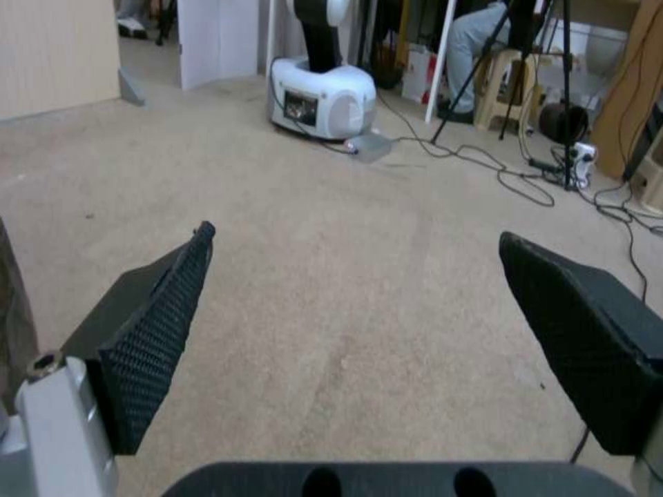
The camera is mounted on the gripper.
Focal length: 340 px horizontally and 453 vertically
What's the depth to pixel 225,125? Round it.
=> Depth: 151 centimeters.
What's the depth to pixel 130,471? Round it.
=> Depth: 47 centimeters.
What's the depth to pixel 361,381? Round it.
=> Depth: 64 centimeters.
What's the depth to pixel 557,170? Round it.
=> Depth: 176 centimeters.
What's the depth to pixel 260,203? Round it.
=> Depth: 106 centimeters.
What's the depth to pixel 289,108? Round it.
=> Depth: 150 centimeters.
